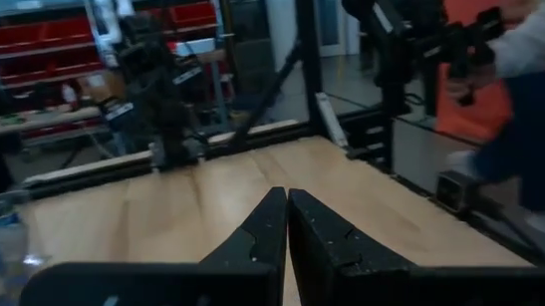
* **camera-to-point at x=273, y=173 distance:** 667 millimetres
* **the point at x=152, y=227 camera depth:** 528 millimetres
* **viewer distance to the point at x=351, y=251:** 64 millimetres
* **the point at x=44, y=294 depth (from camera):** 34 millimetres
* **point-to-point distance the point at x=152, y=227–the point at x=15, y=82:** 4042 millimetres
